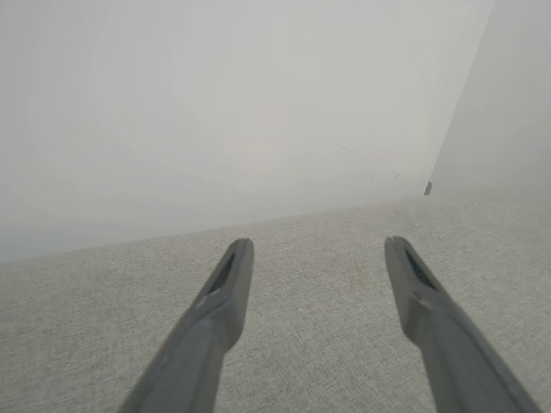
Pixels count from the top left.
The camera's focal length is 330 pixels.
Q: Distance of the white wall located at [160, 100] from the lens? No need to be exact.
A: 0.39 meters.
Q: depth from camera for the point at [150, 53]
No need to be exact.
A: 0.36 meters.
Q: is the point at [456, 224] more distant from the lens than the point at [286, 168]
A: No.
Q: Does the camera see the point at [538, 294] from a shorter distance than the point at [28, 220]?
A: Yes.
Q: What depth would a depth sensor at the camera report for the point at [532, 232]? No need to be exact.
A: 0.35 meters.
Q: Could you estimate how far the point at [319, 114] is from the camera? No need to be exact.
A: 0.49 meters.
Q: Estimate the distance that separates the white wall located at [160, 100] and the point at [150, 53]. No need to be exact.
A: 0.05 meters.
